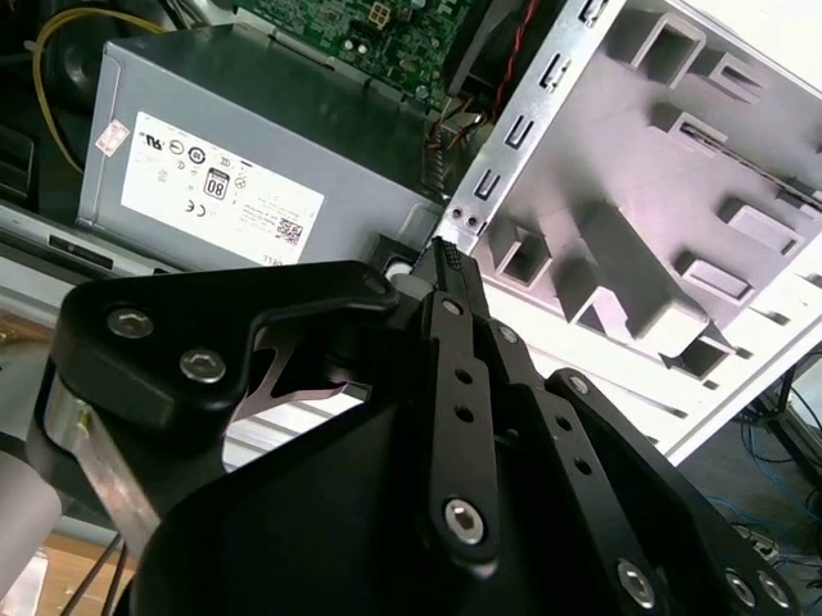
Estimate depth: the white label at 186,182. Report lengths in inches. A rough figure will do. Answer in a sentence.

The white label at 186,182 sits 8 inches from the camera.

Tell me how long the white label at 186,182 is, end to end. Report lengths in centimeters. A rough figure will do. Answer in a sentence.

Taking its longest dimension, the white label at 186,182 measures about 8 centimeters.

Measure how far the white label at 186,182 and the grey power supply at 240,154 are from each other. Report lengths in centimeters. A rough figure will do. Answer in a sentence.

The Euclidean distance from the white label at 186,182 to the grey power supply at 240,154 measures 3 centimeters.

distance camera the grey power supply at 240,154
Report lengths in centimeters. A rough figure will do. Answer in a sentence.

Relative to the camera, the grey power supply at 240,154 sits at a depth of 20 centimeters.

